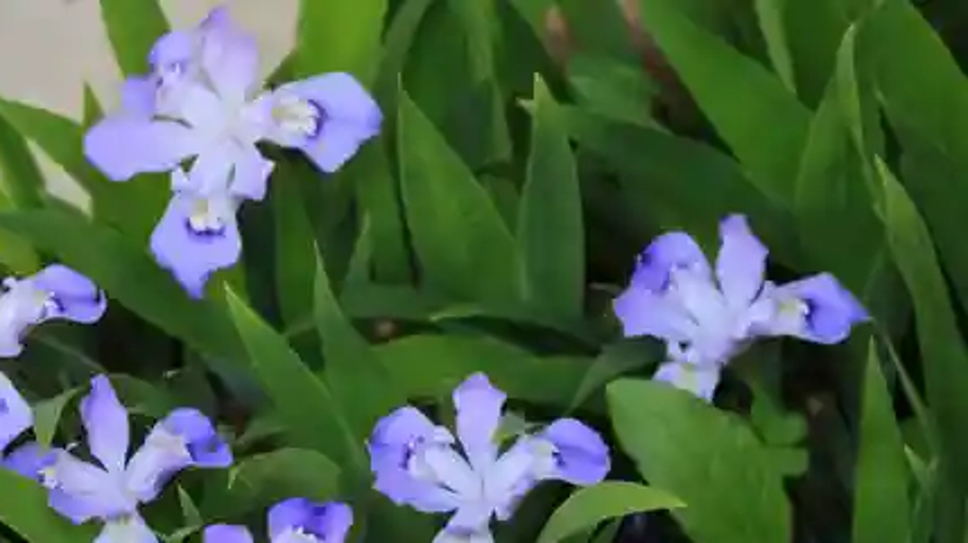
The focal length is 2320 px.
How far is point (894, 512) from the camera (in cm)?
50.1
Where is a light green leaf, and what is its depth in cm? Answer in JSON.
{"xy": [552, 216], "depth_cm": 53.1}
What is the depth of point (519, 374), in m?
0.534
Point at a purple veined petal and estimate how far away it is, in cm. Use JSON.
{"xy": [813, 311], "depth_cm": 51.0}
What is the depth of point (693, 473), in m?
0.498
